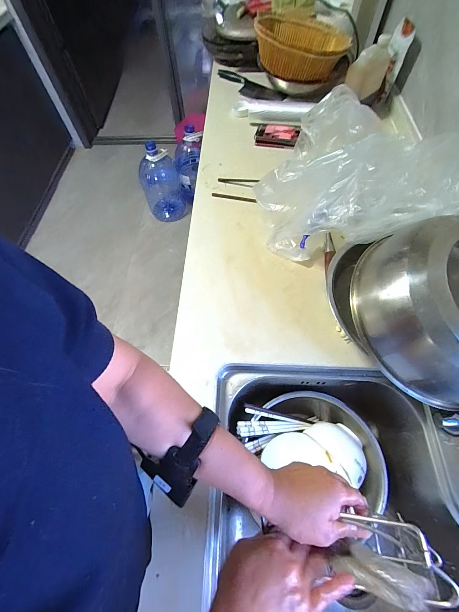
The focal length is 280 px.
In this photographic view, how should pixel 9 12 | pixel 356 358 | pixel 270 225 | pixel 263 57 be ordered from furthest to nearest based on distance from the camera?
pixel 9 12 → pixel 263 57 → pixel 270 225 → pixel 356 358

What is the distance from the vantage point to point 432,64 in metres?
0.704

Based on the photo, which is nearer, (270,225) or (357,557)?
(357,557)

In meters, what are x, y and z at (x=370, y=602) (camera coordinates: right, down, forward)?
(0.262, 0.552, 0.535)

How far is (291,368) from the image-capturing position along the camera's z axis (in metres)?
0.536

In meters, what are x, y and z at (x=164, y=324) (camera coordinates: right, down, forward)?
(-0.331, 0.088, 1.383)

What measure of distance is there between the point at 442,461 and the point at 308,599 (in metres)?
0.333

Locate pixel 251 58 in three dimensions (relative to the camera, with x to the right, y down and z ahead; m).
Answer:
(0.073, -0.858, 0.935)

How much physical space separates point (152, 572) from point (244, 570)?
7.60 inches

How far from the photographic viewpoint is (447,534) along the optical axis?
1.570 ft

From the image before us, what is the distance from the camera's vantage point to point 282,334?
0.549m

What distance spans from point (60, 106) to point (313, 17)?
77.77 inches

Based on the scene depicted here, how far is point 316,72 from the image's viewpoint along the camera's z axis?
2.581 ft

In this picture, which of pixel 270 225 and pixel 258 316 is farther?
pixel 270 225

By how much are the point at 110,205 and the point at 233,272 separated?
1588 millimetres

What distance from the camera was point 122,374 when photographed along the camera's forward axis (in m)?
0.285

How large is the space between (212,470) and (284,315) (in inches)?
13.27

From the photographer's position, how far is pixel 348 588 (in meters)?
0.299

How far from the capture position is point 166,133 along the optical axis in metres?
2.022

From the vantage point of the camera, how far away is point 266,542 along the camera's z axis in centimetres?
30.8

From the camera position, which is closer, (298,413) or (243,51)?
(298,413)

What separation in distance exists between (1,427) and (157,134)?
2449 mm

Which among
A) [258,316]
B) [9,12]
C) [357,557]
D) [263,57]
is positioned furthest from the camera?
[9,12]
